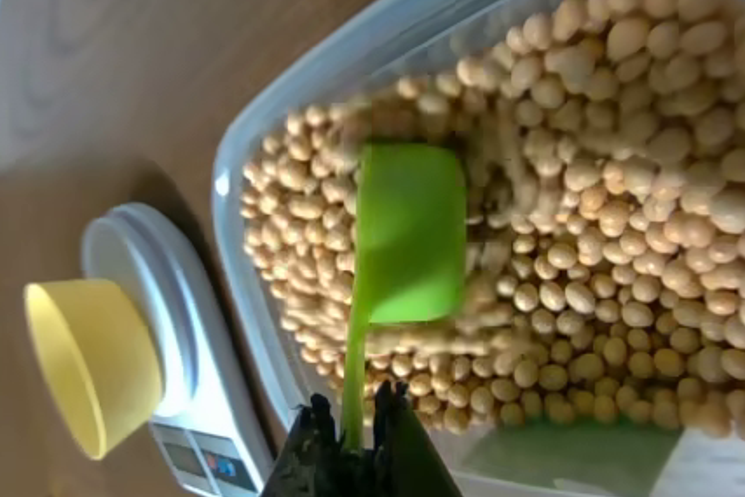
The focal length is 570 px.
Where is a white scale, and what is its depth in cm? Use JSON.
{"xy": [136, 251], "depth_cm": 33.7}
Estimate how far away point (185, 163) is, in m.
0.34
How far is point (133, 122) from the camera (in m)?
0.38
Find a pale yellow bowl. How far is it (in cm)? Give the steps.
Pixel: (93, 344)
Endpoints: (72, 281), (124, 438)
Size in the image = √((124 - 72)² + (438 - 281)²) = 165 px
Physical size ≈ 10.1 cm
Distance = focal length · physical size / size in the image = 570 · 10.1 / 165 = 34.9 cm
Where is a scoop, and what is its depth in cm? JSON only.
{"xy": [410, 215], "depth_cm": 12.0}
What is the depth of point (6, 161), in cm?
67.6
